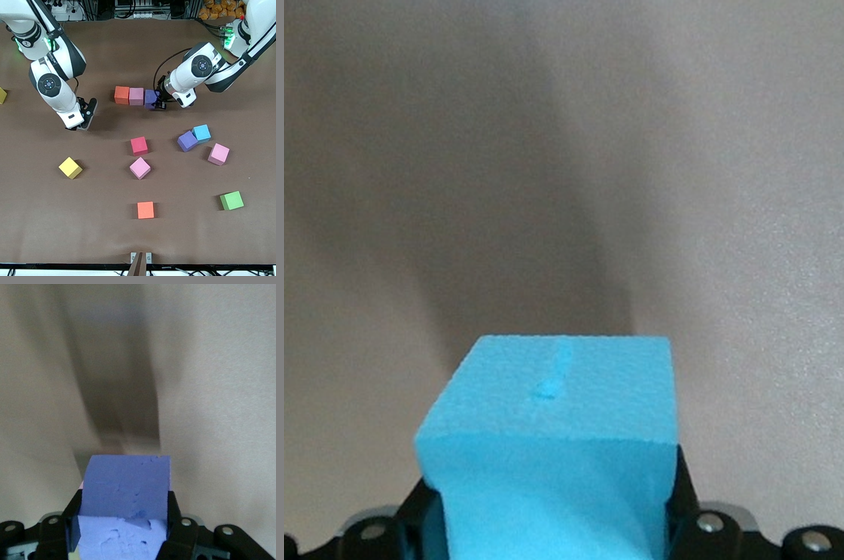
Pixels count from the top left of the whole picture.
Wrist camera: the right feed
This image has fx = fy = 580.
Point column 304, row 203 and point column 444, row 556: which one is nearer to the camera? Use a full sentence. Of point column 304, row 203 and point column 444, row 556, the camera is closer to point column 444, row 556.
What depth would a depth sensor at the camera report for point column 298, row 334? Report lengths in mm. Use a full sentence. Point column 298, row 334 is at a depth of 239 mm.
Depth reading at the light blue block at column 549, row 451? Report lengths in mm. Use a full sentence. Relative to the camera, the light blue block at column 549, row 451 sits at a depth of 125 mm.
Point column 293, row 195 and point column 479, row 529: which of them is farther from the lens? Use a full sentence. Checking point column 293, row 195 against point column 479, row 529, the farther from the camera turns out to be point column 293, row 195.
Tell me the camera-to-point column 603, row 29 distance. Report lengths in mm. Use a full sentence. From the viewpoint of this photo, point column 603, row 29 is 196 mm away.
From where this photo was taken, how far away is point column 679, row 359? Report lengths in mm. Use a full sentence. The distance from the camera to point column 679, row 359 is 213 mm.
